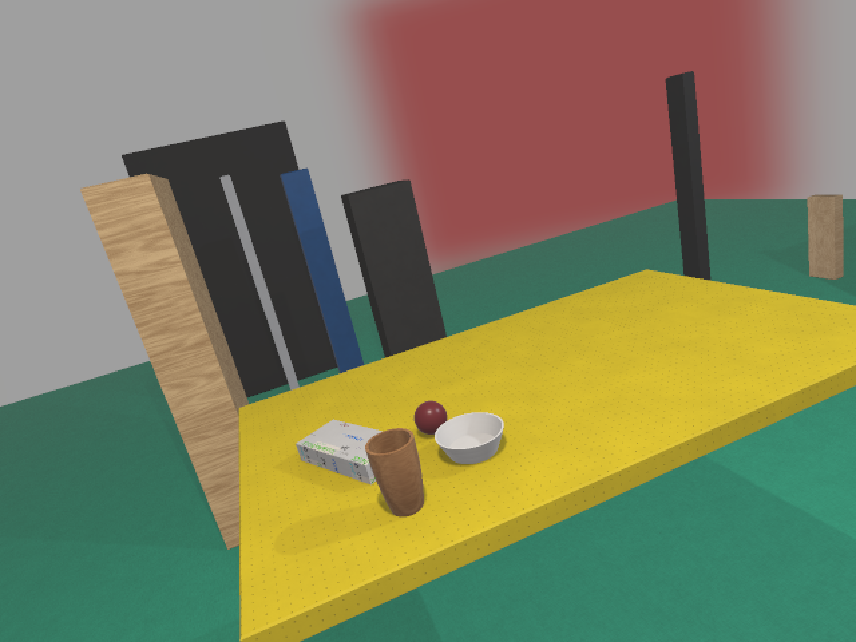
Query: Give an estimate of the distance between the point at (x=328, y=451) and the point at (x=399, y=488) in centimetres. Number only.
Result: 15.9
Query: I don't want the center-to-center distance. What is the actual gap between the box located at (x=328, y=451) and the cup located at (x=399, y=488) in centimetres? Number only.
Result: 4.6
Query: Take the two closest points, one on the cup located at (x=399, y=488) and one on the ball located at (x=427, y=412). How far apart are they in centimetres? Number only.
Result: 10.3
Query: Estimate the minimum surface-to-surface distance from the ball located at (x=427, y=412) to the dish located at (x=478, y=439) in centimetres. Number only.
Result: 1.6
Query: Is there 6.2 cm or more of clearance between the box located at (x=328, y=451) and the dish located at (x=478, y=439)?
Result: no
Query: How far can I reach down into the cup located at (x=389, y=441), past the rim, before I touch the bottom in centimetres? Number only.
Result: 7.1
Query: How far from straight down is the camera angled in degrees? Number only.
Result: 73
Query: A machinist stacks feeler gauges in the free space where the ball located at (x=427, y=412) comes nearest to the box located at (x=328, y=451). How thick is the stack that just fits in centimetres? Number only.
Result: 3.2
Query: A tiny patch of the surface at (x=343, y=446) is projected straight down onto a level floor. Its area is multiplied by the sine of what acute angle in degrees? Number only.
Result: 90
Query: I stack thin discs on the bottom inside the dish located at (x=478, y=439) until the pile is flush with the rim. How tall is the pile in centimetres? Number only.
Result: 2.2
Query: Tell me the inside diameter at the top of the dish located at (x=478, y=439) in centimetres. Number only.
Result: 7.7
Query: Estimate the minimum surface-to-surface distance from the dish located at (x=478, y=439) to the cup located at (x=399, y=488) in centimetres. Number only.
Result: 4.9
